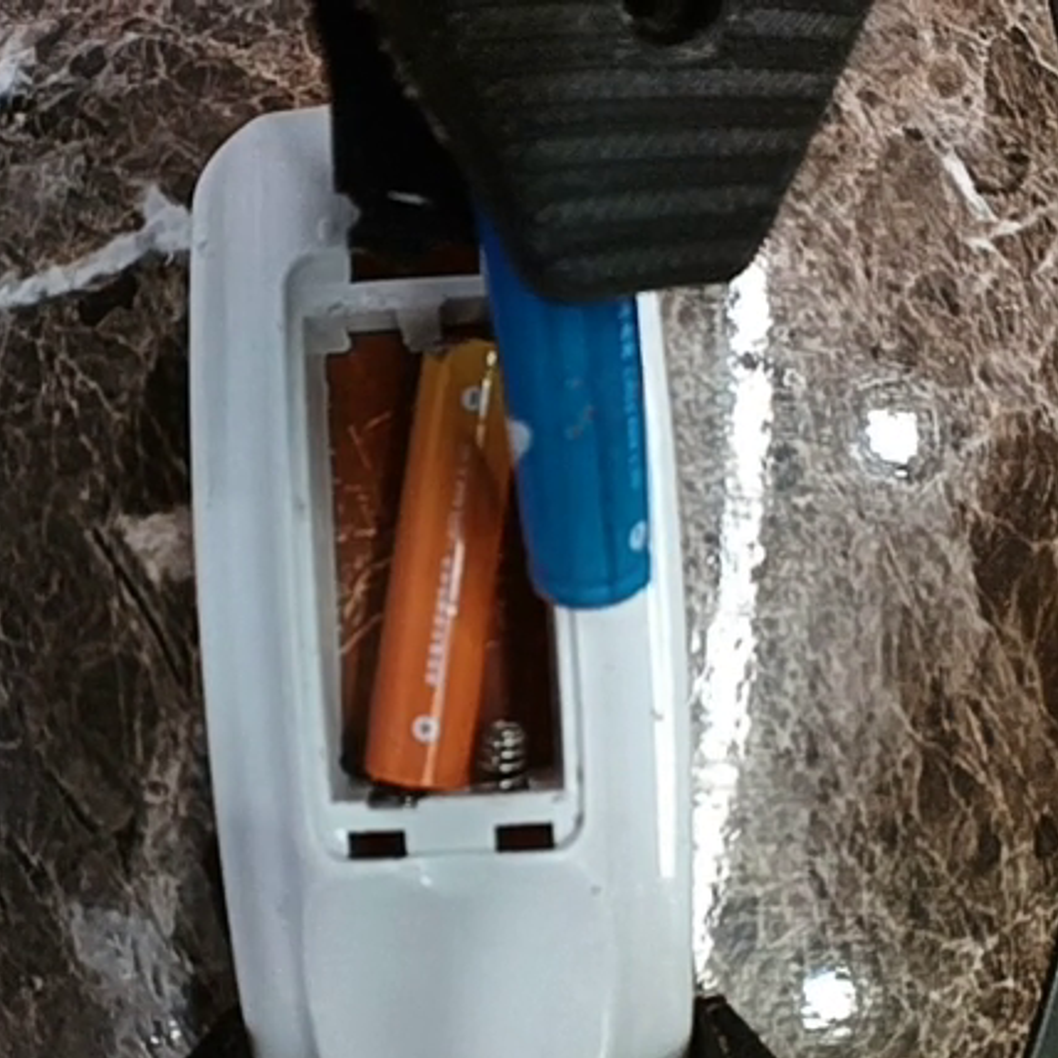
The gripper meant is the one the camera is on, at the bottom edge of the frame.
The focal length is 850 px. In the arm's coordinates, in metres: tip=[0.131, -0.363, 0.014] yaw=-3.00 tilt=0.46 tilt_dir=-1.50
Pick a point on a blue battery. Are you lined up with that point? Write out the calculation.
Blue battery: pixel (569, 357)
Where the gripper would land: (479, 1045)
Error right in the picture ≈ 0.005 m
Error up in the picture ≈ 0.068 m
Picture right, in the arm's axes = (cos(yaw), sin(yaw)) = (cos(-3.00), sin(-3.00)) = (-0.990, -0.141)
Picture up, in the arm's axes = (-sin(yaw), cos(yaw)) = (0.141, -0.990)
Move = error right × picture right + error up × picture up = 0.005 × (-0.990, -0.141) + 0.068 × (0.141, -0.990) = (0.005, -0.068) m
Goal = tip + move = (0.131, -0.363) + (0.005, -0.068) = (0.136, -0.431) m
Length of the move = √(0.005² + (-0.068)²) = 0.068 m
Lined up (within 0.02 m)? 0.068 ≥ 0.02, so no
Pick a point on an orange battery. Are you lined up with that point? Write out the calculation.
Orange battery: pixel (461, 463)
Where the gripper would land: (479, 1045)
Error right in the picture ≈ -0.002 m
Error up in the picture ≈ 0.065 m
Picture right, in the arm's axes = (cos(yaw), sin(yaw)) = (cos(-3.00), sin(-3.00)) = (-0.990, -0.141)
Picture up, in the arm's axes = (-sin(yaw), cos(yaw)) = (0.141, -0.990)
Move = error right × picture right + error up × picture up = -0.002 × (-0.990, -0.141) + 0.065 × (0.141, -0.990) = (0.011, -0.064) m
Goal = tip + move = (0.131, -0.363) + (0.011, -0.064) = (0.142, -0.427) m
Length of the move = √(0.011² + (-0.064)²) = 0.065 m
Lined up (within 0.02 m)? 0.065 ≥ 0.02, so no
